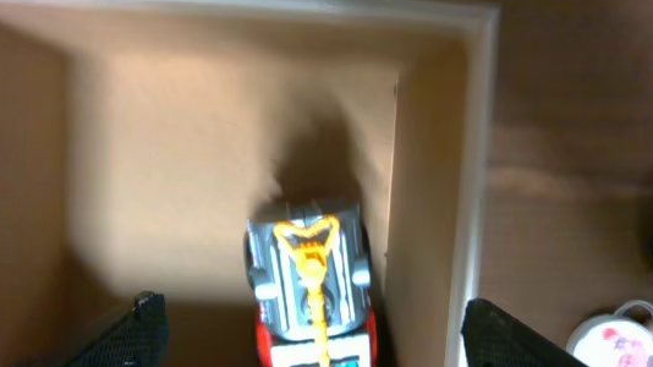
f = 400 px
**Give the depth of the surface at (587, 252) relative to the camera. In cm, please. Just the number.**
24.4

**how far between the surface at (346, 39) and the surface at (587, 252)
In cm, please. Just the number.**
19.8

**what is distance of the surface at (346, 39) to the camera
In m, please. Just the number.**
0.163

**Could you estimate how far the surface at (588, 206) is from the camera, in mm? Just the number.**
242

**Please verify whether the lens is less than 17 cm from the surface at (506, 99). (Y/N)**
N

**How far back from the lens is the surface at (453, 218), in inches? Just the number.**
5.8

